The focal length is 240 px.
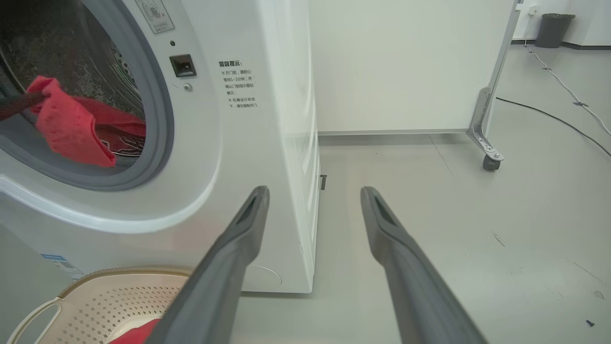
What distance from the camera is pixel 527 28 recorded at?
2.333m

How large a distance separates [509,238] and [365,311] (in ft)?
1.392

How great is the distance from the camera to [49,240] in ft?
1.402

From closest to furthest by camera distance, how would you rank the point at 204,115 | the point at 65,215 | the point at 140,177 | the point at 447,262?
the point at 204,115
the point at 140,177
the point at 65,215
the point at 447,262

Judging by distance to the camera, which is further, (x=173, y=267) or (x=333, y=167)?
(x=333, y=167)

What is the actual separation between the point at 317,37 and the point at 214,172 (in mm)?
625

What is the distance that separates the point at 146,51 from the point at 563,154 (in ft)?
4.166

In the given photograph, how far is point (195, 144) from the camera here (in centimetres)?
29.0

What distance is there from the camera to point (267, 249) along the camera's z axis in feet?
1.269

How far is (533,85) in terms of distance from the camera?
1.398 m

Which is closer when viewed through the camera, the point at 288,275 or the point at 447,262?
the point at 288,275

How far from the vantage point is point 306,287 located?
18.43 inches

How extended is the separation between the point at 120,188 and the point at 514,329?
722 mm

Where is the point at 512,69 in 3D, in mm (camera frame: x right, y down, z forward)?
(1562, -888, 1678)

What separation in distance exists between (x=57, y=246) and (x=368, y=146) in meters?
0.980

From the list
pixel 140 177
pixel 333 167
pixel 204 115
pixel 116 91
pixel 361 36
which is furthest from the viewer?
pixel 333 167

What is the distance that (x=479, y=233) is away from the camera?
592 millimetres

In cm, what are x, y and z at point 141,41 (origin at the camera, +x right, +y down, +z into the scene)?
(-16.0, -14.3, 22.2)

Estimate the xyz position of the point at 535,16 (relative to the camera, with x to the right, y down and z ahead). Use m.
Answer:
(2.395, -1.772, 2.235)

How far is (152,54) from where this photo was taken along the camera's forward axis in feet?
0.755

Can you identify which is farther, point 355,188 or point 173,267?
point 355,188

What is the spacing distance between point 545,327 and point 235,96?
0.656m

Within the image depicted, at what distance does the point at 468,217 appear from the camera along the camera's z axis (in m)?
0.638
